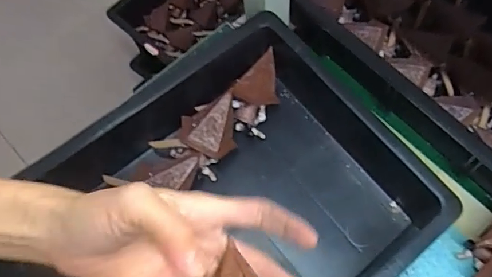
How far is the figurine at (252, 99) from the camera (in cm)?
54.6
